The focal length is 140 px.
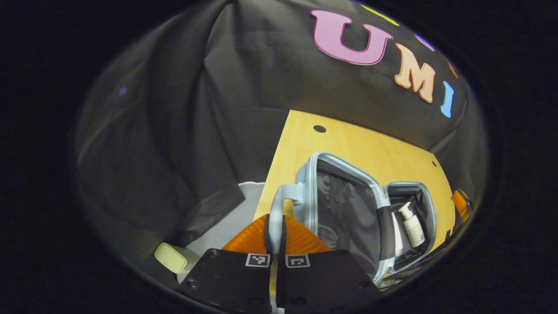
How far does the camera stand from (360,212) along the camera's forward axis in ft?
0.831

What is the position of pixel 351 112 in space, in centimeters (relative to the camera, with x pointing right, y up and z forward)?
(34.2, 25.6, 55.9)

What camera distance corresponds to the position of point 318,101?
556 millimetres

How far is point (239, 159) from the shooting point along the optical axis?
85.0cm

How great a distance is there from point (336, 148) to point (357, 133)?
8.31 inches

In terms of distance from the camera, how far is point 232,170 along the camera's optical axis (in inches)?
35.11

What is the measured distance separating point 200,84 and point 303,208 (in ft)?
1.970

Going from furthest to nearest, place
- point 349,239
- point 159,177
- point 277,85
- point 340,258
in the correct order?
point 277,85
point 159,177
point 349,239
point 340,258

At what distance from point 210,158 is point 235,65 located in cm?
52.1

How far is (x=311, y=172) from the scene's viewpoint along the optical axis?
0.681ft

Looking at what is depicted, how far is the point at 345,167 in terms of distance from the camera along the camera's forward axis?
0.897ft

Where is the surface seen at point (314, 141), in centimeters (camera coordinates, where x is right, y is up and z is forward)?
(12.8, 7.6, 48.7)

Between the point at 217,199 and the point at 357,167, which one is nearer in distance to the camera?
the point at 357,167

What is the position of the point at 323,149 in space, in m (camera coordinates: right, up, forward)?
(0.152, 0.040, 0.459)

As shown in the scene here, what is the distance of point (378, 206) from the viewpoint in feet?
0.820

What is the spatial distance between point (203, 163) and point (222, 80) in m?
0.465

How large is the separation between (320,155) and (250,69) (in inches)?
19.98

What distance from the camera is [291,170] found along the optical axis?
383 millimetres

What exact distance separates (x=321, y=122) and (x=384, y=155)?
33.0 centimetres

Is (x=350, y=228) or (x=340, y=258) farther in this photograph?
(x=350, y=228)

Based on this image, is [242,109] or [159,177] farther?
[242,109]

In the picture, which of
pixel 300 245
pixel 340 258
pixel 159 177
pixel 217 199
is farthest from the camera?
pixel 217 199

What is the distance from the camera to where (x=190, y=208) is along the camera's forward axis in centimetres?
65.3
